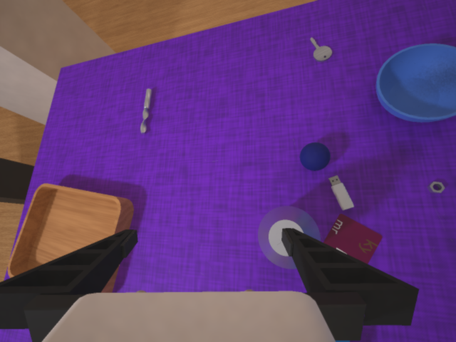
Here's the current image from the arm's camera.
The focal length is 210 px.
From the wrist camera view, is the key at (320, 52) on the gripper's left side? no
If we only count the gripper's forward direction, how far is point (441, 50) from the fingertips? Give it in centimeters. 19 cm
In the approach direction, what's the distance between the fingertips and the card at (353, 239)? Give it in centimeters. 14 cm
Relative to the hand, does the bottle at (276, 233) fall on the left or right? right
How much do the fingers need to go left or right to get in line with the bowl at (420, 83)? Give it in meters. right 0.28 m
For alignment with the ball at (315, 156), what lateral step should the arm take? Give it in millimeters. right 126 mm
